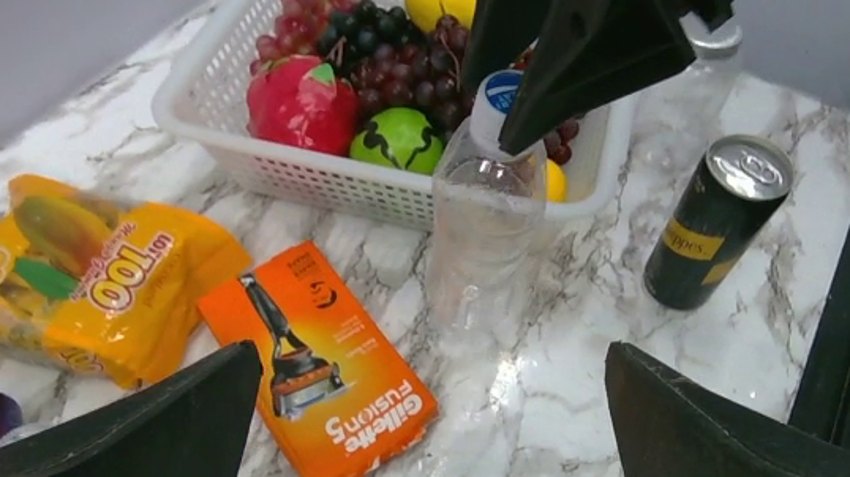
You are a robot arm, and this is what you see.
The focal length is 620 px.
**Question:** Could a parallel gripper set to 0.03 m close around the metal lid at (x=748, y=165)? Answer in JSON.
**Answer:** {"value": false}

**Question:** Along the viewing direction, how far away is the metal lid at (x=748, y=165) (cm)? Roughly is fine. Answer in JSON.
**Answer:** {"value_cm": 39}

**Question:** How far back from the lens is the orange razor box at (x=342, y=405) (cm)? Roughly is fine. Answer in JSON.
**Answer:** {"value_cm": 42}

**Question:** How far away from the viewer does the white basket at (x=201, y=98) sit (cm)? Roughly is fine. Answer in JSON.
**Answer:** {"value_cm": 50}

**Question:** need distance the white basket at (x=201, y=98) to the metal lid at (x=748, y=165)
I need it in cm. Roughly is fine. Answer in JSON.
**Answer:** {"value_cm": 41}

